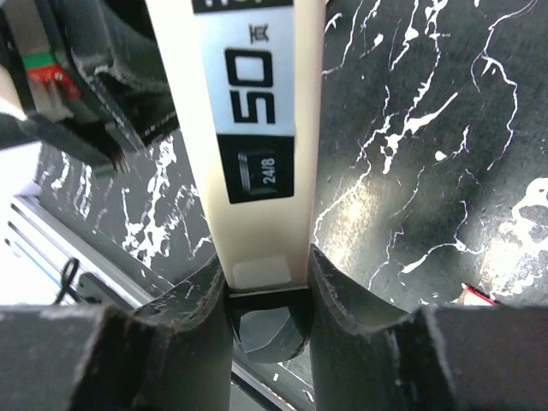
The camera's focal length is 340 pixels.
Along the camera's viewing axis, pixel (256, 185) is 8 cm out.
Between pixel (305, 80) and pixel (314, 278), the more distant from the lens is pixel (314, 278).
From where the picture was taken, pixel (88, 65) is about 9 cm away.
